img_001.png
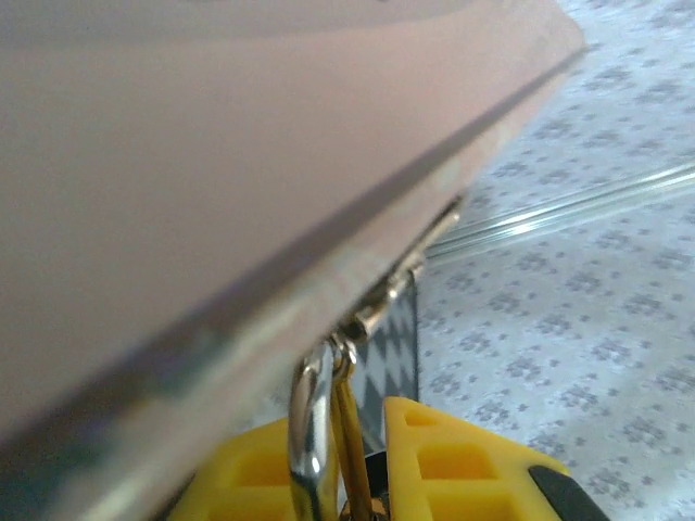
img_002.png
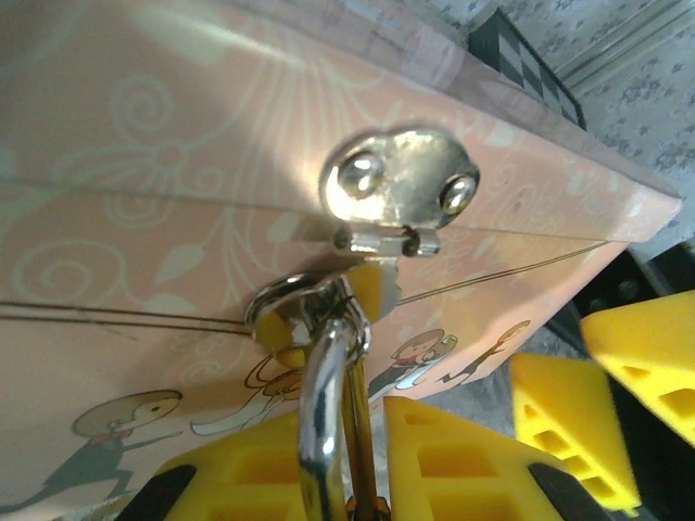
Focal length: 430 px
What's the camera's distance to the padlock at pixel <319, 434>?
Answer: roughly 5.2 centimeters
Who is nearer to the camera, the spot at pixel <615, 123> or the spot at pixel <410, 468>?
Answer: the spot at pixel <410, 468>
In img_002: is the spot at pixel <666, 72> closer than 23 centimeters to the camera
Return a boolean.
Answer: false
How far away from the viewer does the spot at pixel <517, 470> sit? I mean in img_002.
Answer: roughly 6.1 centimeters
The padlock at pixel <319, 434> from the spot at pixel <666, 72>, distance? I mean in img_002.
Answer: roughly 72.9 centimeters
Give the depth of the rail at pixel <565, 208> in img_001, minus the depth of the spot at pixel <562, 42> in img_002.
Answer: 11.8 centimeters
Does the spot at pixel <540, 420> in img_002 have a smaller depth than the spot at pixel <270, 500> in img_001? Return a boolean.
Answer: false
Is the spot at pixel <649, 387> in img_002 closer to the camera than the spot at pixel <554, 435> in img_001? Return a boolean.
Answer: true
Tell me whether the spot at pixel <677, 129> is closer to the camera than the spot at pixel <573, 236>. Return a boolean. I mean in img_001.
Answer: true
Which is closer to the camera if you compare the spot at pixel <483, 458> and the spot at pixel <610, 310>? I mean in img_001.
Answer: the spot at pixel <483, 458>
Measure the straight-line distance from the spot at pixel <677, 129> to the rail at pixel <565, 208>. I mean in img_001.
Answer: roughly 18.2 centimeters
